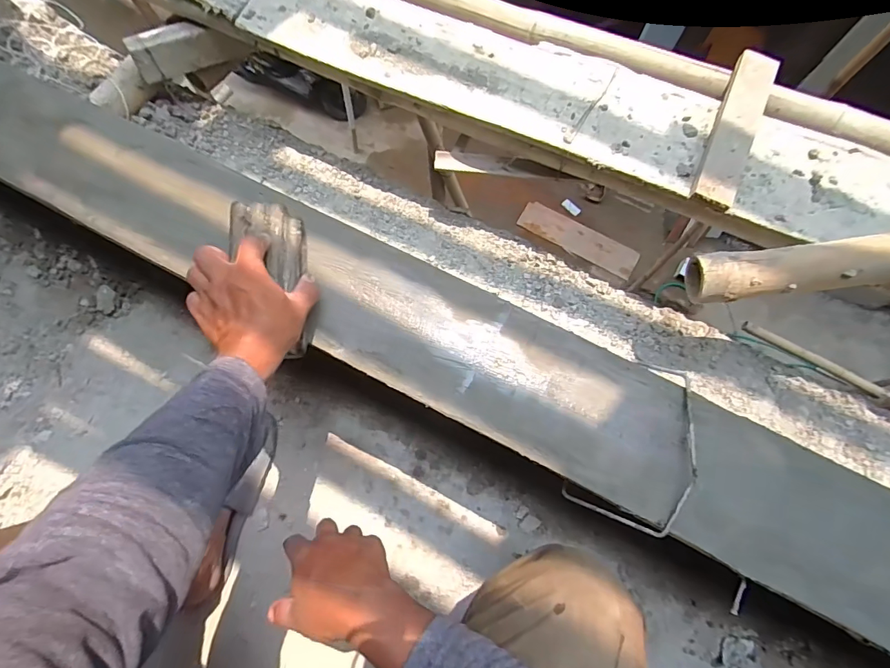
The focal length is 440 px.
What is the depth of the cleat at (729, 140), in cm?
60.9
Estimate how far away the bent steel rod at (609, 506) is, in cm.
47.7
